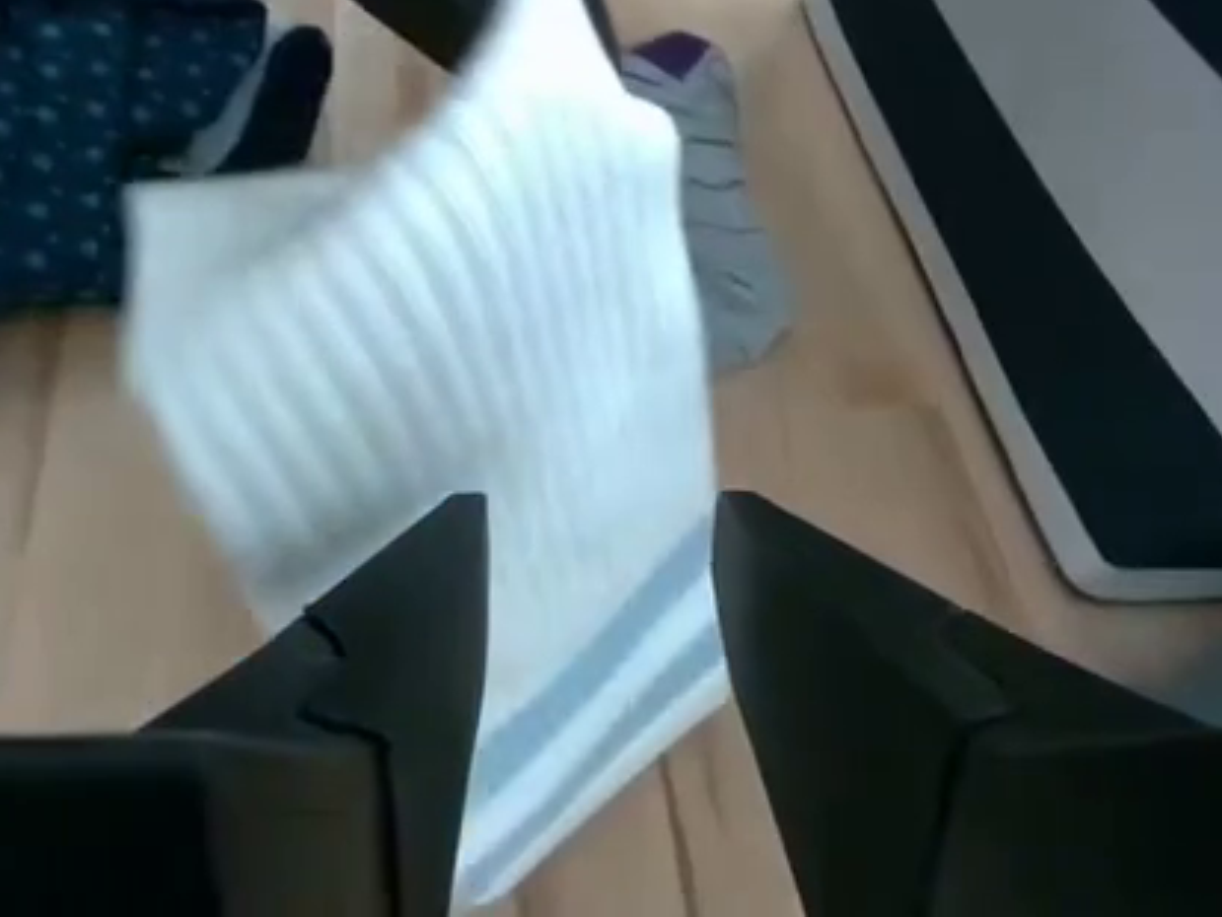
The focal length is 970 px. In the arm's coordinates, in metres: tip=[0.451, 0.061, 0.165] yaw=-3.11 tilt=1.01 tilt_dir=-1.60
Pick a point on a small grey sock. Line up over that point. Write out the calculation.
Small grey sock: pixel (729, 226)
Where the gripper would land: (504, 859)
Offset right in the image ≈ 0.080 m
Offset up in the image ≈ 0.218 m
Image right, in the arm's axes = (cos(yaw), sin(yaw)) = (cos(-3.11), sin(-3.11)) = (-1.000, -0.032)
Image up, in the arm's axes = (-sin(yaw), cos(yaw)) = (0.032, -1.000)
Move = offset right × image right + offset up × image up = 0.080 × (-1.000, -0.032) + 0.218 × (0.032, -1.000) = (-0.073, -0.221) m
New position = tip + move = (0.451, 0.061) + (-0.073, -0.221) = (0.378, -0.160) m
Length of the move = √((-0.073)² + (-0.221)²) = 0.233 m
Lined up before moving (within 0.02 m)? 0.233 ≥ 0.02, so no
